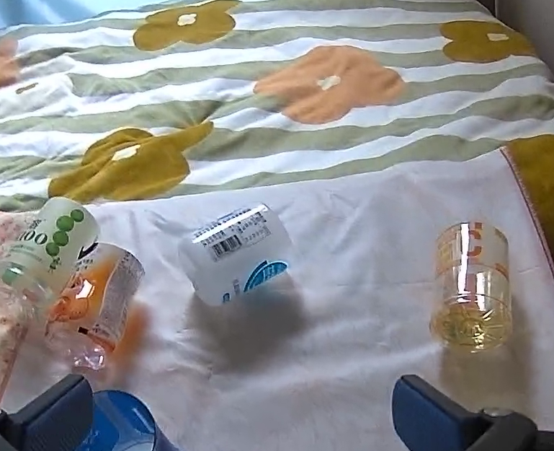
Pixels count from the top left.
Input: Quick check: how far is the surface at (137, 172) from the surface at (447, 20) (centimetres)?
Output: 82.2 cm.
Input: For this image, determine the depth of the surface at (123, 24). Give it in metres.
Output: 1.297 m.
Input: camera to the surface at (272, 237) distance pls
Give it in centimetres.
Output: 40.8 cm.
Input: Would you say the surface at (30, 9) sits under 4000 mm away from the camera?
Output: Yes.
